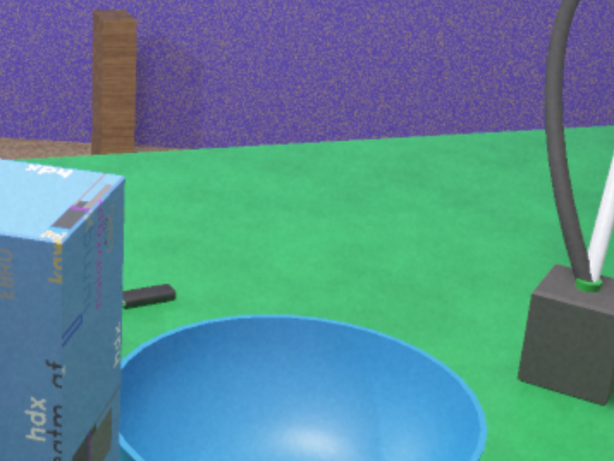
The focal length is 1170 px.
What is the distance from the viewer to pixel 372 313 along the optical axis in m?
0.800

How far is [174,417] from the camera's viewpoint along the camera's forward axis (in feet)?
1.993

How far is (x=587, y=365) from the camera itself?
70.6cm

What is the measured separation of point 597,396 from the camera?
71.0 centimetres

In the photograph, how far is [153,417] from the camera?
59.5 cm

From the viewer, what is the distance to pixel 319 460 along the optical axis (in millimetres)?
621

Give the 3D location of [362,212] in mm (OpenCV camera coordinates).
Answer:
(44, -15, 970)

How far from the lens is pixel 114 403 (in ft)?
1.450

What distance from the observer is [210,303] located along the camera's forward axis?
79.3cm

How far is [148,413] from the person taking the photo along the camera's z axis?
1.944ft
